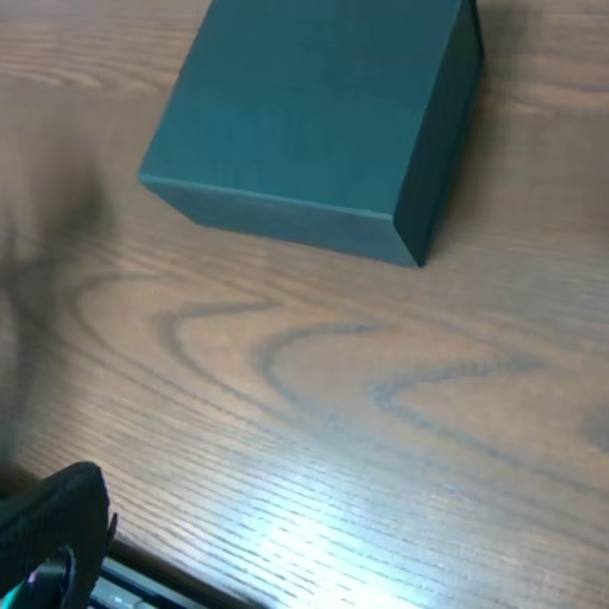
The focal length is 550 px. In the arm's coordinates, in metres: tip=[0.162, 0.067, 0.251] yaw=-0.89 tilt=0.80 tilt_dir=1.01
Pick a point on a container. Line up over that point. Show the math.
Container: pixel (312, 117)
Where the gripper would land: (505, 491)
Gap right in the picture ≈ -0.097 m
Gap up in the picture ≈ 0.227 m
Picture right, in the arm's axes = (cos(yaw), sin(yaw)) = (cos(-0.89), sin(-0.89)) = (0.629, -0.777)
Picture up, in the arm's axes = (-sin(yaw), cos(yaw)) = (0.777, 0.629)
Move = gap right * picture right + gap up * picture up = -0.097 * (0.629, -0.777) + 0.227 * (0.777, 0.629) = (0.115, 0.218) m
Target = tip + move = (0.162, 0.067) + (0.115, 0.218) = (0.277, 0.285) m
Length of the move = sqrt(0.115^2 + 0.218^2) = 0.246 m
Lined up before the move (within 0.02 m)? 0.246 >= 0.02, so no
